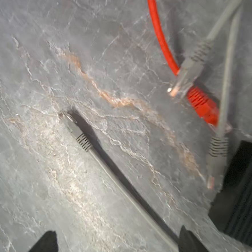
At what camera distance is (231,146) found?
0.167 metres

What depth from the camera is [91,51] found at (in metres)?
0.185

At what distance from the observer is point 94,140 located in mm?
186

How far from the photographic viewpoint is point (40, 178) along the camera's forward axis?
195 millimetres

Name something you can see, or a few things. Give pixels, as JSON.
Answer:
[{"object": "grey cable", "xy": [81, 140]}]

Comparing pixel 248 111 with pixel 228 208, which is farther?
pixel 248 111

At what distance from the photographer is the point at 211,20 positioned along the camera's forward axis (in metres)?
0.169

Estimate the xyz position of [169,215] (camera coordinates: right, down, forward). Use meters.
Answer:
(0.039, 0.076, 0.175)

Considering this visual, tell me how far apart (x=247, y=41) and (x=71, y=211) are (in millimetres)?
213

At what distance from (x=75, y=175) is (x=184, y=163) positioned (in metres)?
0.104

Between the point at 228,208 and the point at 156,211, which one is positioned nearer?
the point at 228,208

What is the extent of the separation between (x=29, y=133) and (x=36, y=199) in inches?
2.56

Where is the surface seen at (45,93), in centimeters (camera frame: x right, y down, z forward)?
(-8.1, -3.1, 19.3)

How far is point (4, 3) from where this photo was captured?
200 mm

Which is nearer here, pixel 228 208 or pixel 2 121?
pixel 228 208

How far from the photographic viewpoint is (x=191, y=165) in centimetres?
17.2

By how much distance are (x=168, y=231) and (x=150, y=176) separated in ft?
0.162

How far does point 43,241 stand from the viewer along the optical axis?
0.260 ft
